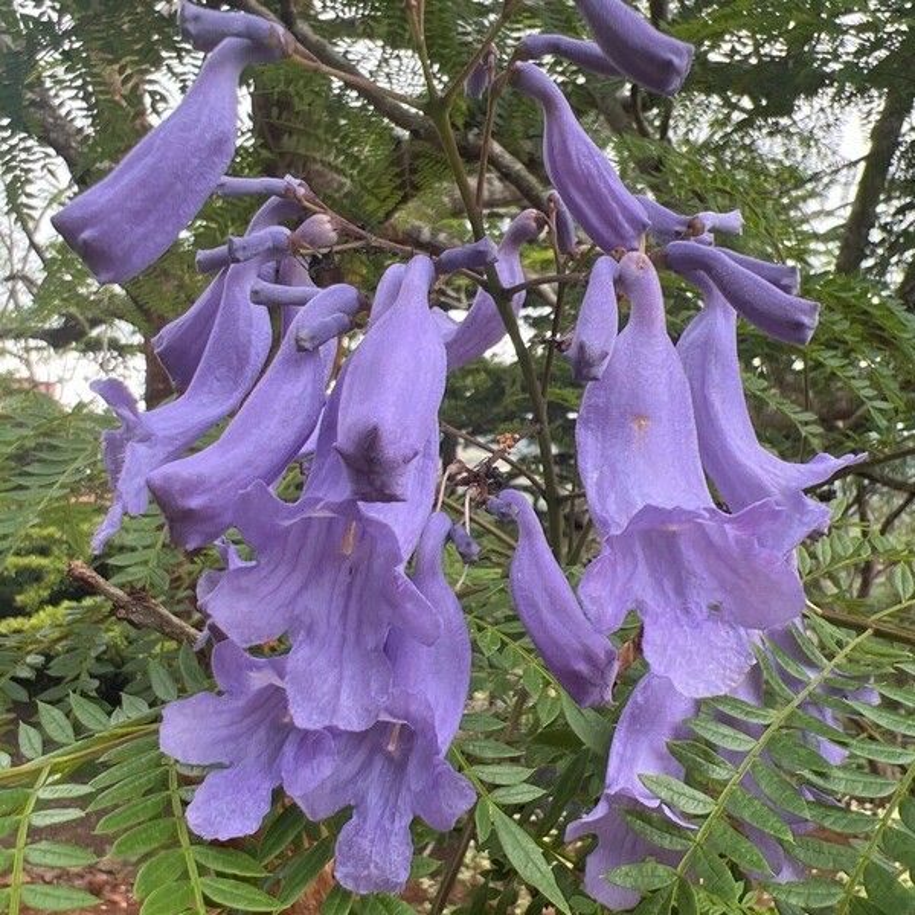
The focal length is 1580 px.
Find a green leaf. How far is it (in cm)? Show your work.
Location: (526, 859)
Edge pixels: (490, 804), (568, 914)
Apparent span = √((568 − 490)² + (914 − 804)²) = 135 px
Physical span ≈ 1.5 cm
Distance from the camera = focal length × physical span ÷ apparent span = 1580 × 1.5 ÷ 135 = 17.6 cm
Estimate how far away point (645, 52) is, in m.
0.185
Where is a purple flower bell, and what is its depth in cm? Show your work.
Location: (671, 516)
Edge pixels: (622, 260), (723, 690)
Apparent span = √((723 − 622)² + (690 − 260)²) = 442 px
Physical span ≈ 5.1 cm
Distance from the camera = focal length × physical span ÷ apparent span = 1580 × 5.1 ÷ 442 = 18.2 cm
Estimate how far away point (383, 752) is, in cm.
18.7
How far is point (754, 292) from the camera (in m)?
0.191
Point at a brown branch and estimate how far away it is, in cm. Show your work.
Location: (133, 606)
Edge pixels: (67, 568), (195, 641)
Apparent span = √((195 − 67)² + (641 − 568)²) = 147 px
Physical span ≈ 2.0 cm
Distance from the camera = focal length × physical span ÷ apparent span = 1580 × 2.0 ÷ 147 = 21.5 cm
